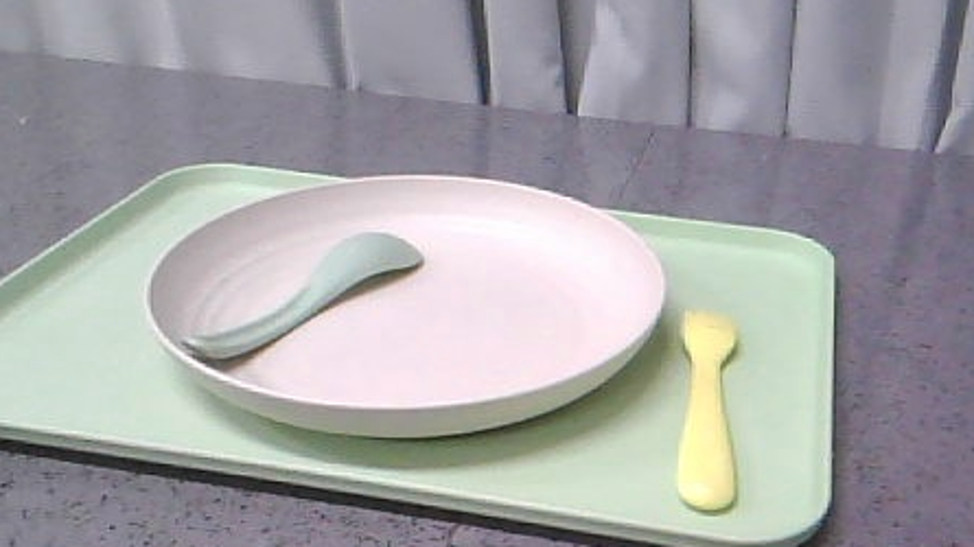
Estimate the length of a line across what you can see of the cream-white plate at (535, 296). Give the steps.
Physical size ≈ 21.6 cm
Opposite edges: (147, 306), (662, 306)
Apparent size = 662 - 147 = 515 px
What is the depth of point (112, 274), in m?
0.535
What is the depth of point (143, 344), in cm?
47.9
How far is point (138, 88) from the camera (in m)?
0.793
